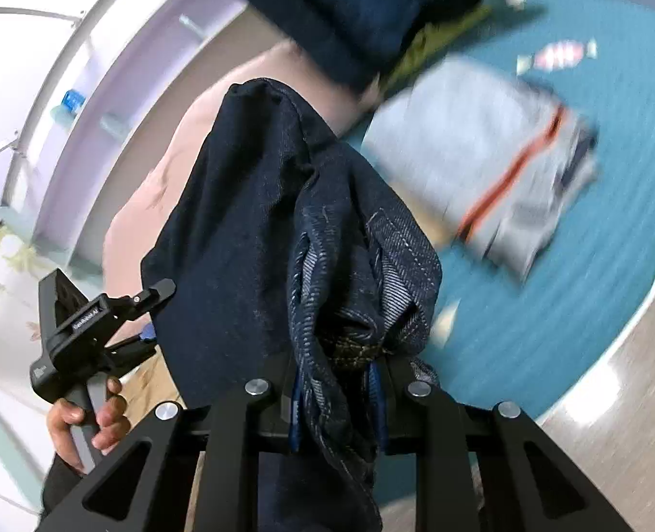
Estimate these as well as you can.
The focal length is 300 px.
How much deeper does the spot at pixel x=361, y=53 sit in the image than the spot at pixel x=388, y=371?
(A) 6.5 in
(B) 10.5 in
B

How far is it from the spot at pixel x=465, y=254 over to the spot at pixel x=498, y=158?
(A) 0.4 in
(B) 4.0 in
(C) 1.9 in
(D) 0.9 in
B

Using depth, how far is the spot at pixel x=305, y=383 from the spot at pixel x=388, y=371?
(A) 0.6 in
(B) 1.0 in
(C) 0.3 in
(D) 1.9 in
B

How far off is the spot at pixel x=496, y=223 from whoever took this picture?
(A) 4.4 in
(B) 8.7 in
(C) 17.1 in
B

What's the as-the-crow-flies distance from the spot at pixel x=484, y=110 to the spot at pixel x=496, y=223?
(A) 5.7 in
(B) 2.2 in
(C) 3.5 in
A

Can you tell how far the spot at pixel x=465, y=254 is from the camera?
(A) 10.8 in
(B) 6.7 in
A

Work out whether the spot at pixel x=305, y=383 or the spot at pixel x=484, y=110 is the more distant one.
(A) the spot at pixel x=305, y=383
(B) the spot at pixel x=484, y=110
B

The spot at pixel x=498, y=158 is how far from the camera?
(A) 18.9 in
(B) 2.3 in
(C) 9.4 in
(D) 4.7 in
C

